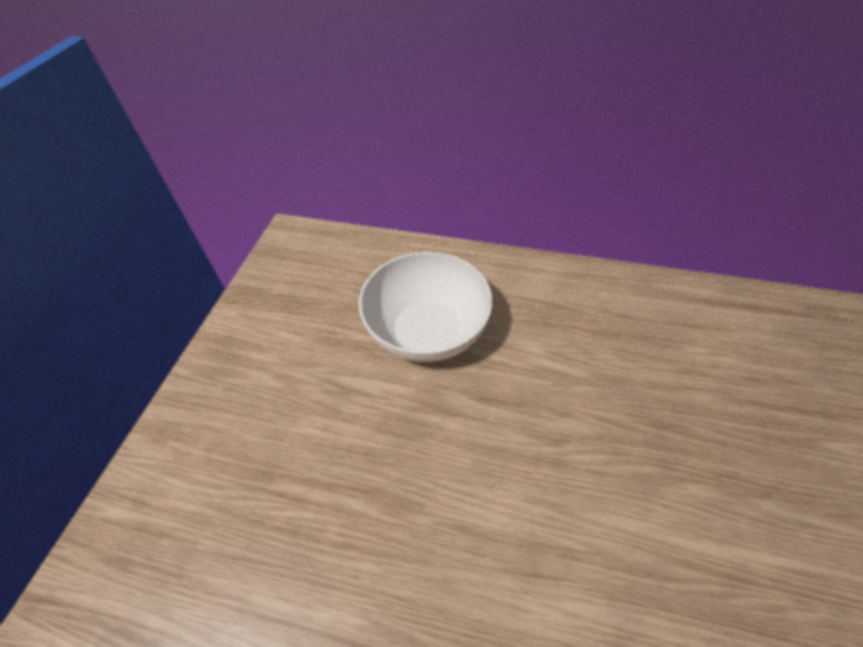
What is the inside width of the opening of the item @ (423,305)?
0.160 m
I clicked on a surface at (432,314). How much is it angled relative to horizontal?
0°
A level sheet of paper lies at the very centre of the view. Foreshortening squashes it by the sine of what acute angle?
52°
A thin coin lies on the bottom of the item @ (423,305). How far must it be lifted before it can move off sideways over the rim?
0.058 m
